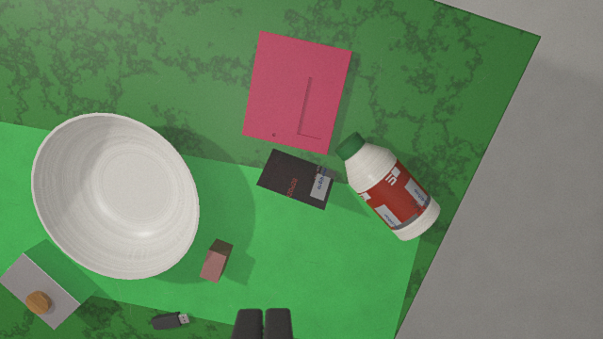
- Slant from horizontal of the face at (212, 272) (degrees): 0°
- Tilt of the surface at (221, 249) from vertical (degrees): 1°
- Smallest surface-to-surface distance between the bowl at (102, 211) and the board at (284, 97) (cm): 6.6 cm
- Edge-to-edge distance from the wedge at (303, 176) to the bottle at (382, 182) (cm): 1.8 cm
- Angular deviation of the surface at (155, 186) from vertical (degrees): 90°
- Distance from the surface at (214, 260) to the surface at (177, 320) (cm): 11.8 cm
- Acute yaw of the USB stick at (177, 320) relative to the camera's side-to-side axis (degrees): 15°
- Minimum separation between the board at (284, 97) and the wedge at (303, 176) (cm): 0.9 cm
